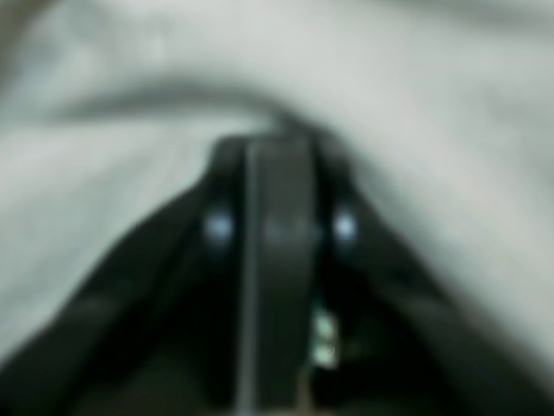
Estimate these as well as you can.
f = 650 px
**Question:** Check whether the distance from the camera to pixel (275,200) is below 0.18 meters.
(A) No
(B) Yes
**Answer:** B

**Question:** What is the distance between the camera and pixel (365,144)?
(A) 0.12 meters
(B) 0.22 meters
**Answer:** A

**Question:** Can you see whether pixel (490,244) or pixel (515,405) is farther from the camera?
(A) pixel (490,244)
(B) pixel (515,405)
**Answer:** A

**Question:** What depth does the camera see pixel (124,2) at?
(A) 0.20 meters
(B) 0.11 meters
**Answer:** B

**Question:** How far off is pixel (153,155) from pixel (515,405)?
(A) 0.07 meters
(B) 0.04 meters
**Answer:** A

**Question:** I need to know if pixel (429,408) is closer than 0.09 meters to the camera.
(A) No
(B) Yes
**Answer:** B

